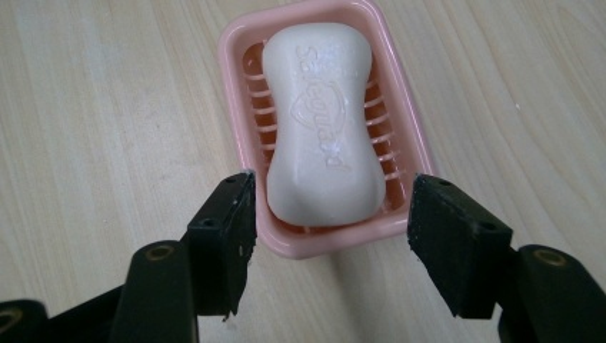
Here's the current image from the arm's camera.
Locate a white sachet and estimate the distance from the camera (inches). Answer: I don't see the white sachet anywhere in the frame.
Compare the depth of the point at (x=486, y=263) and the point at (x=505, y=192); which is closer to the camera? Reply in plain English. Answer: The point at (x=486, y=263), I think.
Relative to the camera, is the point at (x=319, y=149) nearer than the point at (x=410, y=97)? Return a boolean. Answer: True
